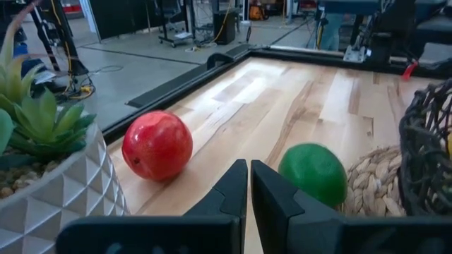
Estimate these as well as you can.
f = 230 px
**If this photo were flipped vertically, which side would the red apple be on, right or left?
A. right
B. left**
B

**To set a cup at the far right of the pair in the image, next to which object should it go, the red apple or the lime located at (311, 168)?
A. the lime
B. the red apple**
A

**If a rail moved the gripper sideways until it reached the lime, would it carry the gripper right or left in the camera image?
A. right
B. left**
A

